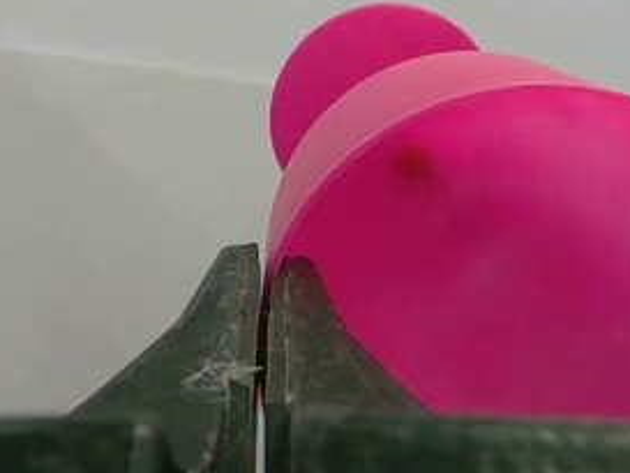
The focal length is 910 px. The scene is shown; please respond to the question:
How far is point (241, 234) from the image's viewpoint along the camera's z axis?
0.567 metres

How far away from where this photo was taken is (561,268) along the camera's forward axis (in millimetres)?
176

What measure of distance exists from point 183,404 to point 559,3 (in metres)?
0.617

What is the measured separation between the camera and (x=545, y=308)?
179mm

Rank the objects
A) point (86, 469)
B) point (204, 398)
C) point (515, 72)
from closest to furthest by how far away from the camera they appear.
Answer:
point (86, 469)
point (204, 398)
point (515, 72)

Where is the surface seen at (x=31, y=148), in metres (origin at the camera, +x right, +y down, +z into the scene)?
(-0.160, -0.049, 0.500)

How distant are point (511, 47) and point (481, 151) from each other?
488 millimetres

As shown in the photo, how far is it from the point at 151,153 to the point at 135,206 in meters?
0.033

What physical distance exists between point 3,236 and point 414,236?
0.374 meters

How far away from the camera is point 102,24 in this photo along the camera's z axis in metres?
0.505

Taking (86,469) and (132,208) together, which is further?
(132,208)

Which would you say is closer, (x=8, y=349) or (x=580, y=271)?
(x=580, y=271)

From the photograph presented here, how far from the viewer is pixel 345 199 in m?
0.177

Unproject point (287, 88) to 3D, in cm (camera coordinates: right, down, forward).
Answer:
(-0.9, -4.7, 28.7)

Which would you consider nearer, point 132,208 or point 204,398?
point 204,398

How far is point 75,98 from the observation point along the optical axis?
0.506 meters

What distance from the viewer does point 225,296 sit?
121 millimetres

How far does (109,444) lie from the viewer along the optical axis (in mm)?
36

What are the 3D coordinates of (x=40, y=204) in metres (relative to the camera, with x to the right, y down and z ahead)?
(-0.156, -0.019, 0.508)

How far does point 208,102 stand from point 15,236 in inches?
5.44

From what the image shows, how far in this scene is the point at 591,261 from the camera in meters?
0.172

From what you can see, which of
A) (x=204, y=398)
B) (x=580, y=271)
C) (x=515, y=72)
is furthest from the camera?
(x=580, y=271)
